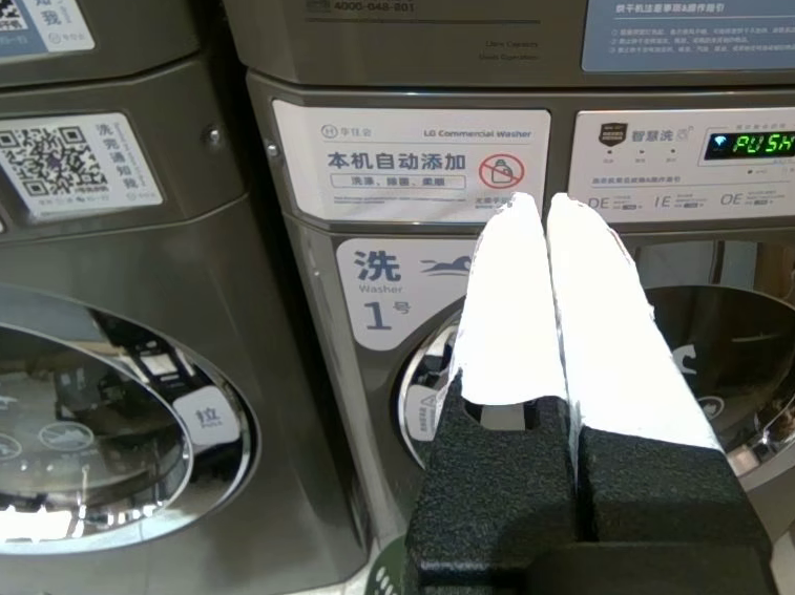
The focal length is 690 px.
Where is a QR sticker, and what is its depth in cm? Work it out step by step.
Pixel: (71, 160)
Opposite edges: (5, 170), (142, 155)
Size in the image = √((142 - 5)² + (170 - 155)²) = 138 px
Physical size ≈ 9.8 cm
Depth = focal length × physical size / size in the image = 690 × 9.8 / 138 = 49.0 cm
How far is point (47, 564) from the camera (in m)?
0.95
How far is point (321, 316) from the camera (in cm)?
64.6
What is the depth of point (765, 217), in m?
0.55
